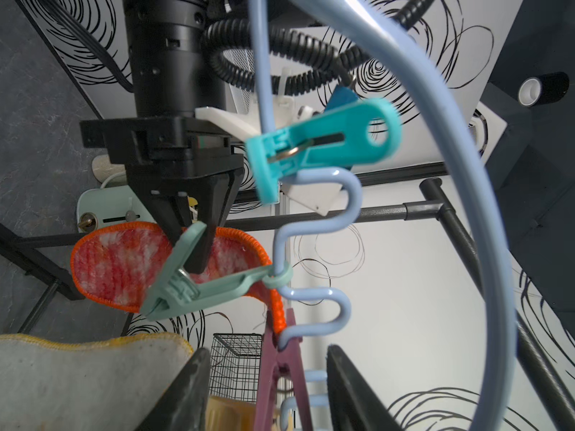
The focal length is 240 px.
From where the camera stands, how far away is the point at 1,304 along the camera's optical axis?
0.331 metres

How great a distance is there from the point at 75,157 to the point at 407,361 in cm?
78.8

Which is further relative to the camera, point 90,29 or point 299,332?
point 90,29

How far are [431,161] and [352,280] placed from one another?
44.5 centimetres

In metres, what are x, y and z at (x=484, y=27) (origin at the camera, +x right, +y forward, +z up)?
(0.410, 0.540, 0.369)

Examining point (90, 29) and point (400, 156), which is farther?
point (400, 156)

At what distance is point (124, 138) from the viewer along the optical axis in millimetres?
116

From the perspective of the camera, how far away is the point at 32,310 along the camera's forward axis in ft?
1.213

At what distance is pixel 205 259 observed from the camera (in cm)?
17.1

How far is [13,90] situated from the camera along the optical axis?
37.3 centimetres

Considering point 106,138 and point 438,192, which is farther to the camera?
point 438,192

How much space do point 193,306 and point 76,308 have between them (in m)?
0.516

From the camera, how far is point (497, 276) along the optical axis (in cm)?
6.9

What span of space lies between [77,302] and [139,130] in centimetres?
52.5

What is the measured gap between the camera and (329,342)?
54.3cm

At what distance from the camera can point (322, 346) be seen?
54.0 cm

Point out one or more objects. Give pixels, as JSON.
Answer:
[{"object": "purple peg", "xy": [276, 376]}, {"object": "pale green plastic clip peg", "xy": [199, 290]}, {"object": "pale blue arched plastic hanger", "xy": [490, 239]}]

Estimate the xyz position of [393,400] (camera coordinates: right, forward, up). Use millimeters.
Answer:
(195, 467, -322)
